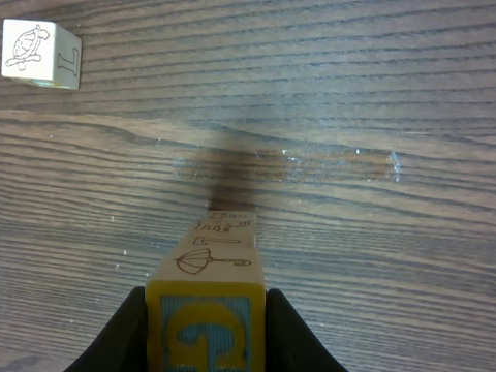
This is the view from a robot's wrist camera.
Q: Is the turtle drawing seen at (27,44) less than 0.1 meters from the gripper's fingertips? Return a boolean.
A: false
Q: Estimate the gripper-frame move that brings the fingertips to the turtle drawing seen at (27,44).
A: 0.103 meters left, then 0.065 meters up, then 0.120 meters forward
